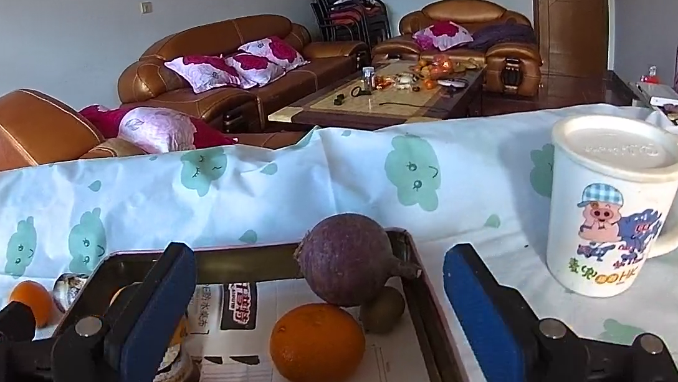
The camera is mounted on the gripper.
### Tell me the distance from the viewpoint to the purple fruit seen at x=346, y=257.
roughly 17.8 centimetres

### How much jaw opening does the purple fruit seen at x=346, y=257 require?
roughly 4.6 centimetres

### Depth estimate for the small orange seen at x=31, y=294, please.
roughly 20.9 centimetres

